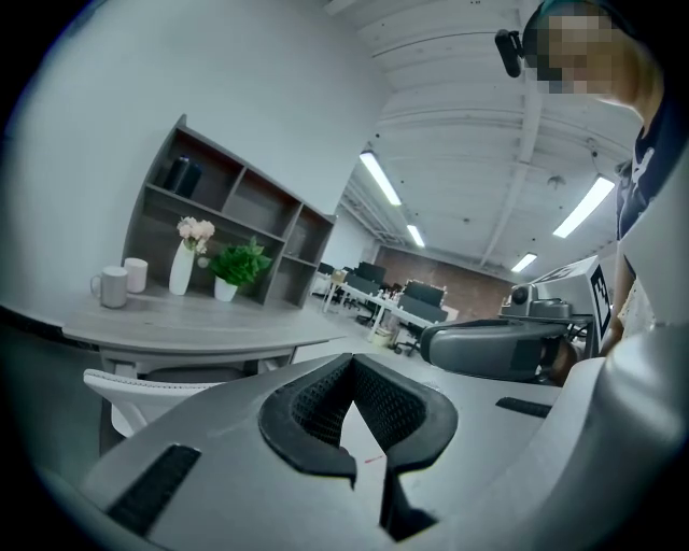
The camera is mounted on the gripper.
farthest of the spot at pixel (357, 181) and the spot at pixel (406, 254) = spot at pixel (406, 254)
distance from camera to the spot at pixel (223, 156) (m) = 0.45
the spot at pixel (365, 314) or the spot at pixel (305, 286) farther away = spot at pixel (365, 314)
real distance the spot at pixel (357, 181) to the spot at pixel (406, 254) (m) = 3.47
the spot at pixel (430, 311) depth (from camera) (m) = 2.30
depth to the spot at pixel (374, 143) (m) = 1.99
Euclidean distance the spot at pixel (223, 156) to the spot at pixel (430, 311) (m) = 2.74
